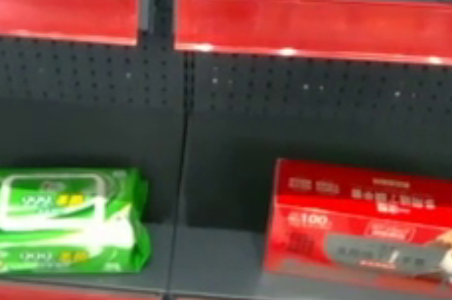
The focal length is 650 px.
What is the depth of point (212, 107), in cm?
87.0
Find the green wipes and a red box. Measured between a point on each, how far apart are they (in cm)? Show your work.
Green wipes: at (52, 222), depth ≈ 66.4 cm
Red box: at (391, 229), depth ≈ 63.6 cm
Difference across the image ≈ 34.0 cm
Depth difference = 66.4 − 63.6 = 2.8 cm
Straight-line distance = √(difference across the image² + depth difference²) = √(34.0² + 2.8²) = 34.1 cm
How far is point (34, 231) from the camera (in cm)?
65.8
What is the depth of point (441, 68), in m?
0.812
